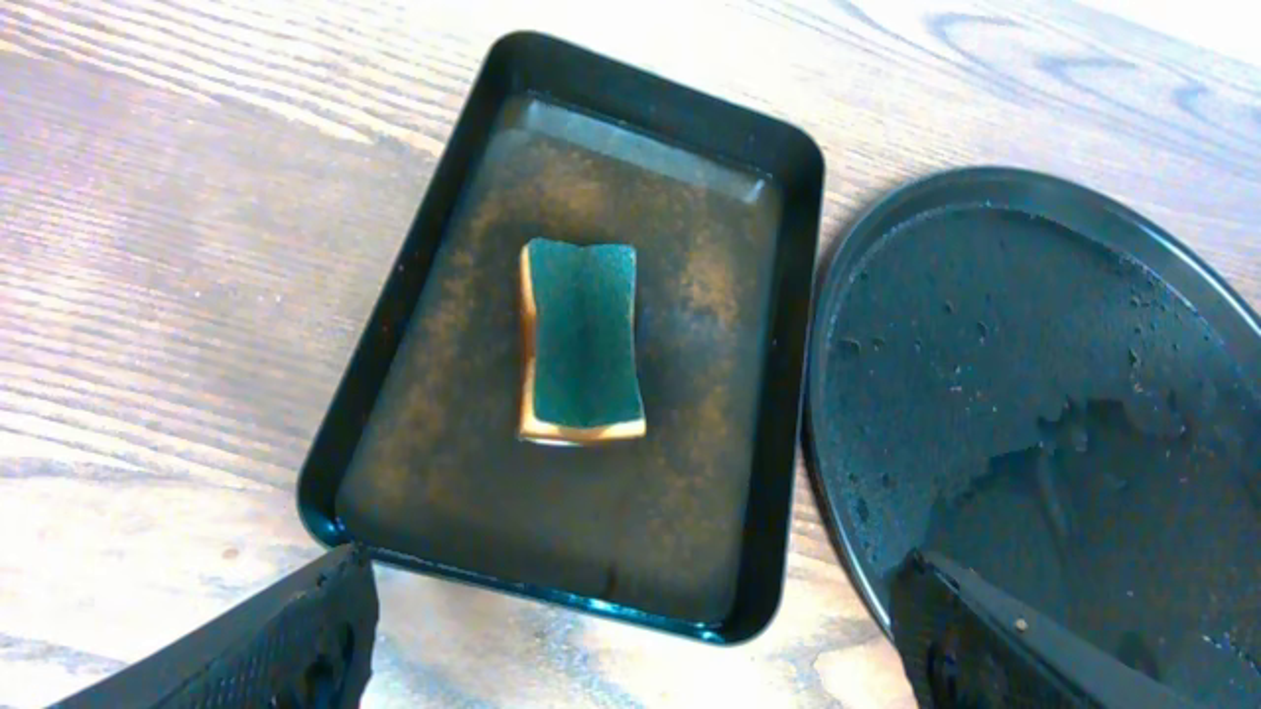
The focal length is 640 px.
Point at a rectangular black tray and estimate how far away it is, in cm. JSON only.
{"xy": [627, 530], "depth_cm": 28.5}
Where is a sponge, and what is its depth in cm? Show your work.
Location: (580, 392)
Edges: (582, 444), (584, 247)
Apparent size = sqrt((584 - 582)^2 + (444 - 247)^2) = 197 px
True size: about 9.1 cm
Distance = focal length * true size / apparent size = 640 * 9.1 / 197 = 29.6 cm
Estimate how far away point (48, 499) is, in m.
0.24
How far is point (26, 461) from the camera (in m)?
0.24
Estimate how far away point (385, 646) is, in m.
0.25
